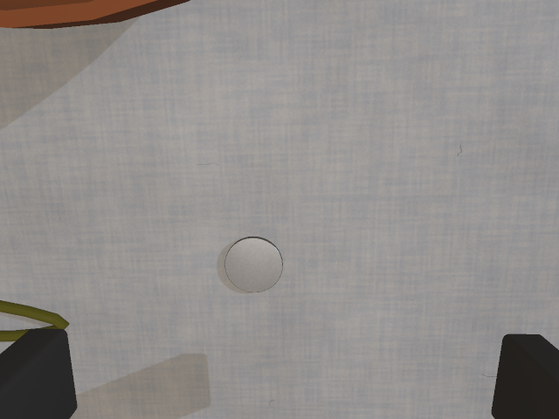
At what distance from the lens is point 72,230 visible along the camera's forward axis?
14.4cm

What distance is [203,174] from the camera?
13.8 cm

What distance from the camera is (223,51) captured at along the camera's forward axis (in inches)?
5.06

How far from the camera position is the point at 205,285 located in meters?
0.147

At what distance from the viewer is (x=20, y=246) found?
0.146 metres

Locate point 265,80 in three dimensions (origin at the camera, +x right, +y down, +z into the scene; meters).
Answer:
(-0.005, -0.044, 0.130)

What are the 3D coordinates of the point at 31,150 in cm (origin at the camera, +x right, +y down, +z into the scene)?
(-9.0, -2.1, 13.8)

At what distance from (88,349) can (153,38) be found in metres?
0.122

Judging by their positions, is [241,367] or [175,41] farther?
[241,367]

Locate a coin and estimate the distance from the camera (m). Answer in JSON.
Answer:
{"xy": [253, 264], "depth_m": 0.142}

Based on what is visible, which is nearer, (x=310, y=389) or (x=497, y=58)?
(x=497, y=58)

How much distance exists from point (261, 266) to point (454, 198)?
74 millimetres

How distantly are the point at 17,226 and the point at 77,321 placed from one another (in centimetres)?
4.3

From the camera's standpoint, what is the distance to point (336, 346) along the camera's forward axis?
5.92 inches

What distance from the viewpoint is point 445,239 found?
0.140 m

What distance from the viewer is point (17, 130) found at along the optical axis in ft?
0.448

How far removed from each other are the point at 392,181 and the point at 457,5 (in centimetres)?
6.0
